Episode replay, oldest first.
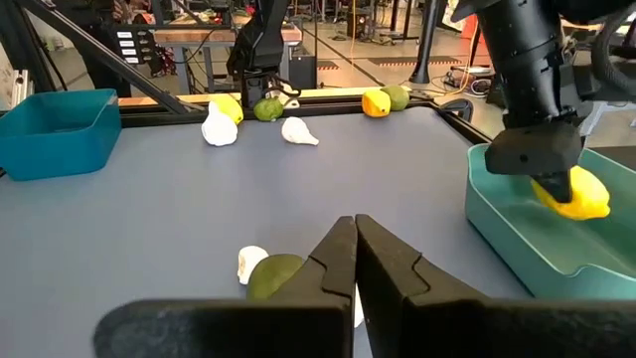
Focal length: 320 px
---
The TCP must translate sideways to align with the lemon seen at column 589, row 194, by 24.3 cm to the right.
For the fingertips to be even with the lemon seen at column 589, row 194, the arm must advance 17.8 cm.
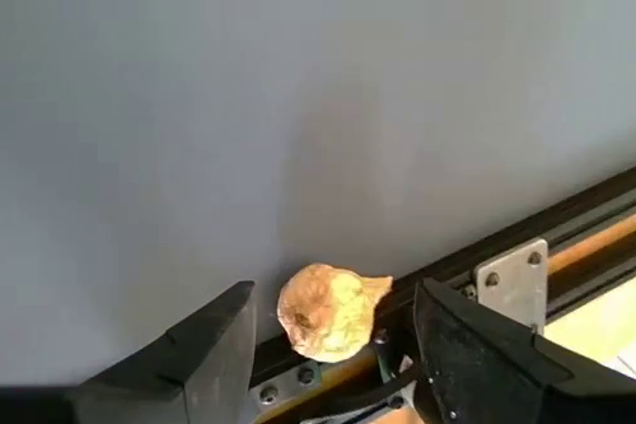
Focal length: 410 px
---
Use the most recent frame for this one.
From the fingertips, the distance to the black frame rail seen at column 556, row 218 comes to 20.1 cm.
